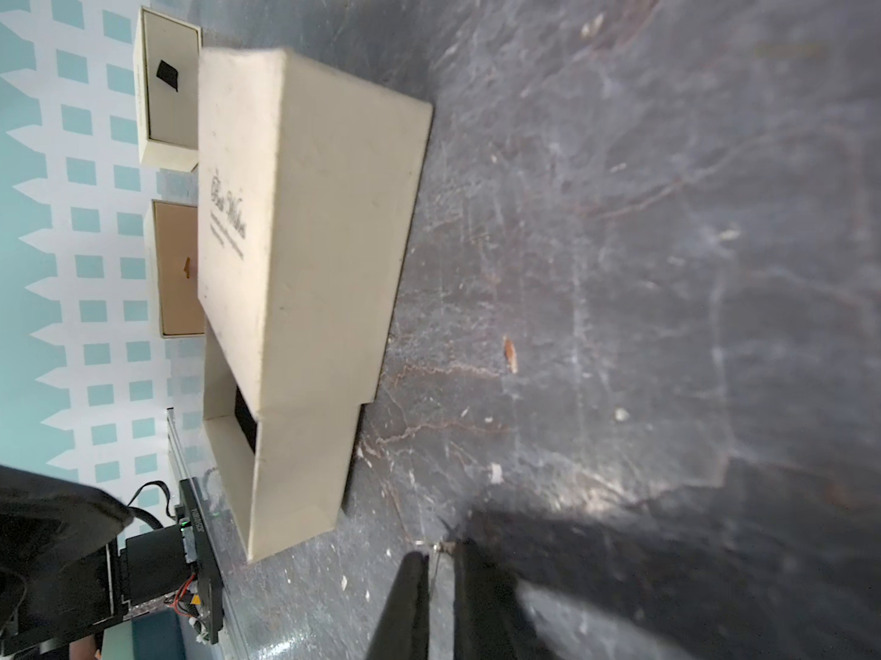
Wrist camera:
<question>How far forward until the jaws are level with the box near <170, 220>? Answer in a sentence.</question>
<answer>Measured along the approach axis, the fingertips are short of the box near <170, 220> by 23.7 centimeters.</answer>
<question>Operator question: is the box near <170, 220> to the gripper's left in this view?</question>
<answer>Yes</answer>
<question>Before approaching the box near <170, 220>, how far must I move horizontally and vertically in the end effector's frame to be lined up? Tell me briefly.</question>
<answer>Go 19.5 centimeters left and 3.6 centimeters up.</answer>
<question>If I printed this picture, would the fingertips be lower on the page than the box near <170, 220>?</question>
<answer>Yes.</answer>
